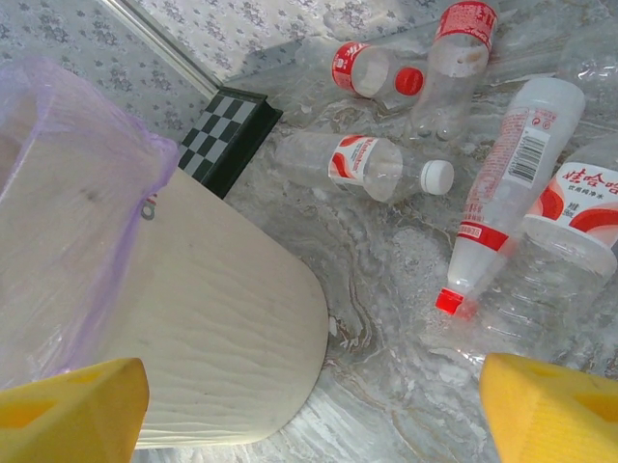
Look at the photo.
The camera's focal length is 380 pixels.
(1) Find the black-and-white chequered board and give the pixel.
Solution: (x=226, y=135)
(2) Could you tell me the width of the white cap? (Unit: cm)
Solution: ~3.3 cm
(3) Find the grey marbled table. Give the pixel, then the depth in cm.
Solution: (x=386, y=289), 37.4 cm
